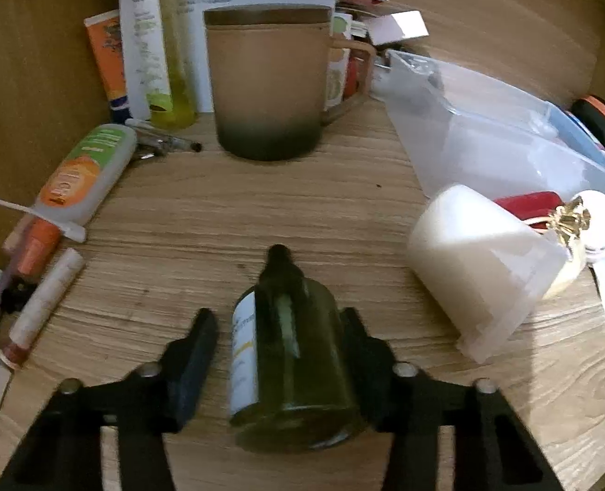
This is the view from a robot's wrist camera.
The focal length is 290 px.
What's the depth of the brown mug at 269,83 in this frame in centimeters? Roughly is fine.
16 cm
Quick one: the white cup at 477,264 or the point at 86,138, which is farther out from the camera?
the point at 86,138
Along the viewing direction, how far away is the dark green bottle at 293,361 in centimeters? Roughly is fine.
8 cm
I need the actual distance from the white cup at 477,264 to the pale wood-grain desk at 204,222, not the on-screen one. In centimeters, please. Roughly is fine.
15 cm
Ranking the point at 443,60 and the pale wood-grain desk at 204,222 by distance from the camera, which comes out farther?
the point at 443,60
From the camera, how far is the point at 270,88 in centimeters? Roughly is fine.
16 cm
